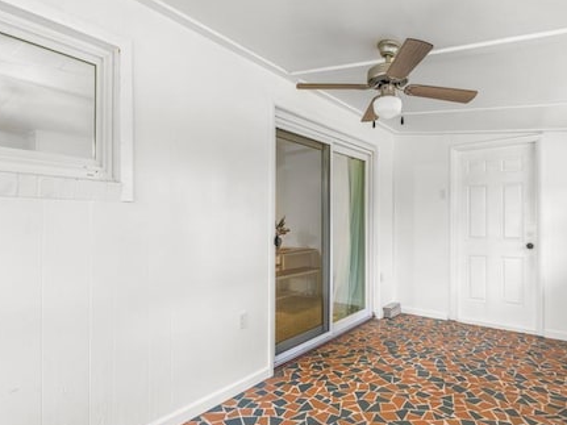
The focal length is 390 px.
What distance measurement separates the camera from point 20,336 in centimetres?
174

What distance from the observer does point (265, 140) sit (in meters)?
2.98

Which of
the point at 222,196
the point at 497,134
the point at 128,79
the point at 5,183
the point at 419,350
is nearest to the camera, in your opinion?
the point at 5,183

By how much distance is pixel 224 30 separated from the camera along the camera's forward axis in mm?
2429

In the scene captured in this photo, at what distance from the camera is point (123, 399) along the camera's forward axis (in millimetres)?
2086

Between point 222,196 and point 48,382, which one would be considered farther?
point 222,196

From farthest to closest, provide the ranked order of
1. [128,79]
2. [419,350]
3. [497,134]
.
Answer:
[497,134]
[419,350]
[128,79]

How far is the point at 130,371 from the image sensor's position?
83.3 inches

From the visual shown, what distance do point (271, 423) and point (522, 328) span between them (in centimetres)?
321

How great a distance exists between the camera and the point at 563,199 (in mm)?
3850

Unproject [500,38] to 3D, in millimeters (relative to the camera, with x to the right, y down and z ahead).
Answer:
(1273, -1014, 2213)

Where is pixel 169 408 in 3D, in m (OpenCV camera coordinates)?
(-0.65, 1.13, 2.31)

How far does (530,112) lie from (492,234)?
1.47 metres

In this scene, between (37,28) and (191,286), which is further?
(191,286)

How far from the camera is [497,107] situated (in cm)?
343

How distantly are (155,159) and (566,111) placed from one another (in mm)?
3478

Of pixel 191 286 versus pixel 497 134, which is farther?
pixel 497 134

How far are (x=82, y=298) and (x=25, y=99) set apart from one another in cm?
92

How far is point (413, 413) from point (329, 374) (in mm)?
807

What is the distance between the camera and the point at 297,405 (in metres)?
2.58

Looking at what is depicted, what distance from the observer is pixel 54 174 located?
1861 mm

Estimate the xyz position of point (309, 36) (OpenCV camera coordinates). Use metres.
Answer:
(0.17, -1.06, 2.39)

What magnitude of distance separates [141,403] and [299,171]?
218 centimetres
